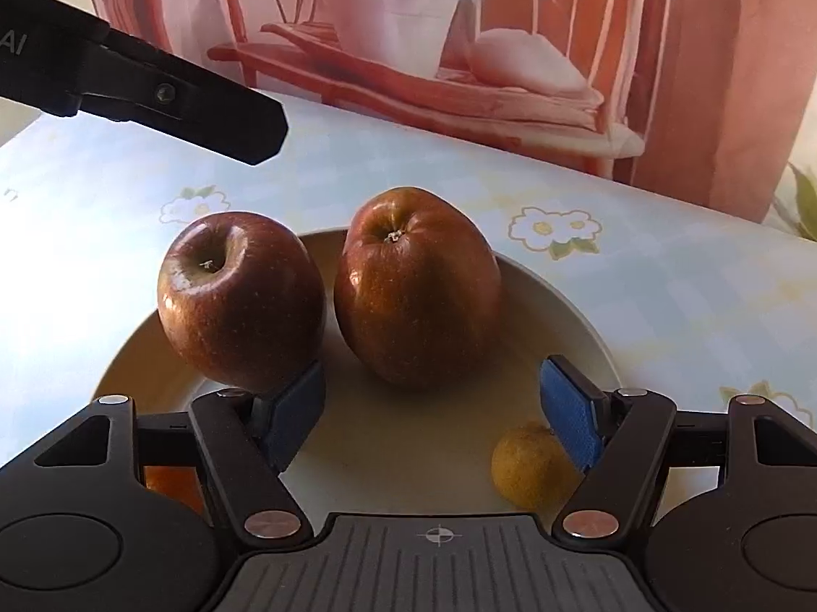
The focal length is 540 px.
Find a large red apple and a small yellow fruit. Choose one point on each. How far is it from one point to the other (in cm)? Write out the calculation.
Large red apple: at (419, 281), depth ≈ 16.9 cm
Small yellow fruit: at (531, 470), depth ≈ 15.1 cm
Difference across the image ≈ 6.6 cm
Depth difference = 16.9 - 15.1 = 1.8 cm
Total distance = √(difference across the image² + depth difference²) = √(6.6² + 1.8²) = 6.8 cm
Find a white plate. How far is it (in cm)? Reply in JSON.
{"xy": [387, 450], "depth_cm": 18.0}
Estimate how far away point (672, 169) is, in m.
0.382
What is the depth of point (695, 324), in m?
0.214
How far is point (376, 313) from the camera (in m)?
0.172
